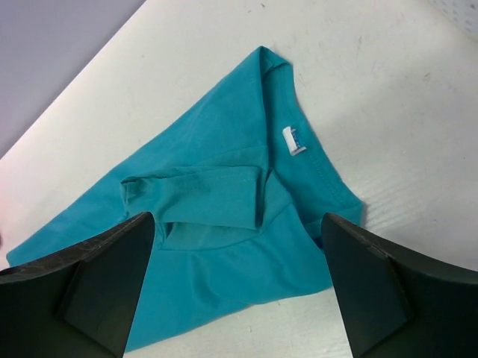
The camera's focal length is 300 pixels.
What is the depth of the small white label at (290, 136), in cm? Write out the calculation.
True span ≈ 2.7 cm
Endpoints: (286, 127), (299, 153)
Span in the image = √((299 − 286)² + (153 − 127)²) = 29 px
Depth = focal length × true span ÷ span in the image = 300 × 2.7 ÷ 29 = 27.9 cm
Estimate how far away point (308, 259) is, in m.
0.236
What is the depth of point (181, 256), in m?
0.318
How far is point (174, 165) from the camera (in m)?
0.339
